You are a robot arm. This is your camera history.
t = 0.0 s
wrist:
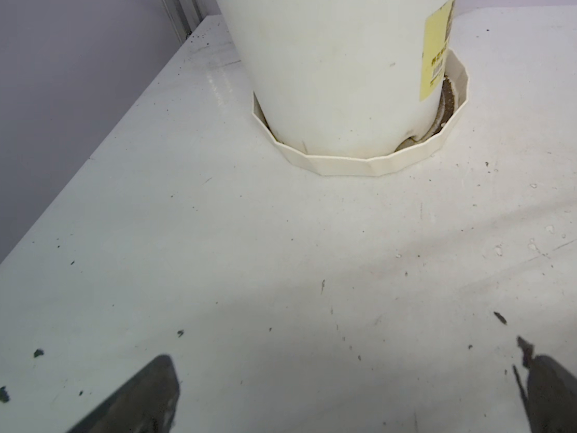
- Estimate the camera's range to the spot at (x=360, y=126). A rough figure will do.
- Around 20 cm
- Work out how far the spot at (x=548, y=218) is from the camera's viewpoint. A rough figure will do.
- Around 18 cm
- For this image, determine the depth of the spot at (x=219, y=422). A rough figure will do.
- Around 17 cm
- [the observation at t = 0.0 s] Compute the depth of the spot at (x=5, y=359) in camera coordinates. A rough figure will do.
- Around 22 cm
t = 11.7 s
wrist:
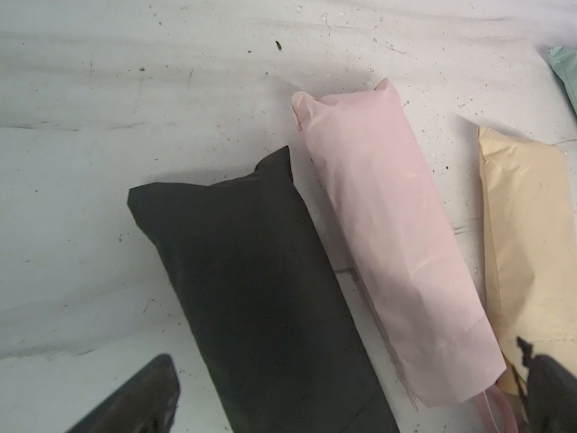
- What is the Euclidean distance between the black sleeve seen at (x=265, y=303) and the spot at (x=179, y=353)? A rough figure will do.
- Around 5 cm
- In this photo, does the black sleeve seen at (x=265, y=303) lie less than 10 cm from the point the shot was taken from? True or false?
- False
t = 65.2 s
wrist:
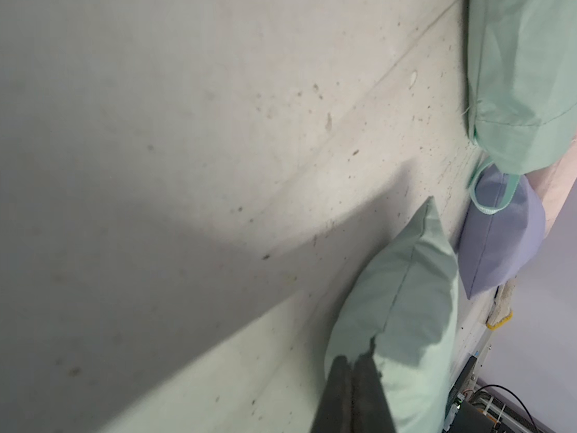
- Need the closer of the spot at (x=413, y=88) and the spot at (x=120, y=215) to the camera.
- The spot at (x=120, y=215)
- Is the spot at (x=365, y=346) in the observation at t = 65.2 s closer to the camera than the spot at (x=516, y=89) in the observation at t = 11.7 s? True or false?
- True
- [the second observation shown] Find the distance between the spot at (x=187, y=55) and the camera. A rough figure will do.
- Around 21 cm
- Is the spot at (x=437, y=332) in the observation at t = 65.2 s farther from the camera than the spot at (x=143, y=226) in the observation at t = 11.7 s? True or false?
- False
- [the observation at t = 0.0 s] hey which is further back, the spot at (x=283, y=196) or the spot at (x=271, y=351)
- The spot at (x=283, y=196)
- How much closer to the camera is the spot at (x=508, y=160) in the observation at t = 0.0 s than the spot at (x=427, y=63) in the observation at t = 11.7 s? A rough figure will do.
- 6 cm
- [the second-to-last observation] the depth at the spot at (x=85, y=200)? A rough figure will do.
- Around 19 cm
